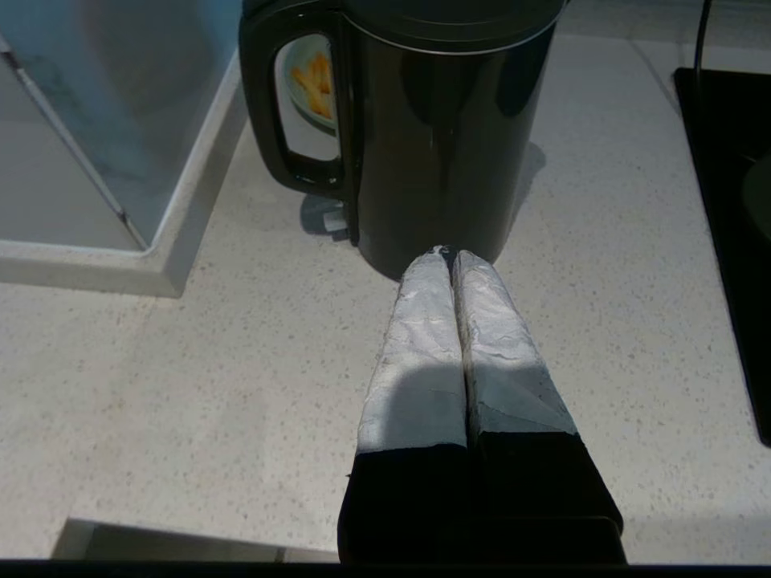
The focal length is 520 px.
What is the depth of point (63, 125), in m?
0.31
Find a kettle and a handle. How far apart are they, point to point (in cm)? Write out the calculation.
Kettle: pixel (436, 59), depth: about 25.6 cm
Handle: pixel (307, 173), depth: about 38.2 cm
Gap across the image: about 9.1 cm
Depth gap = 38.2 - 25.6 = 12.6 cm
Total distance = sqrt(gap across the image^2 + depth gap^2) = sqrt(9.1^2 + 12.6^2) = 15.5 cm
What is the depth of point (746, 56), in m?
0.62
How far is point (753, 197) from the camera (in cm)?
48.0
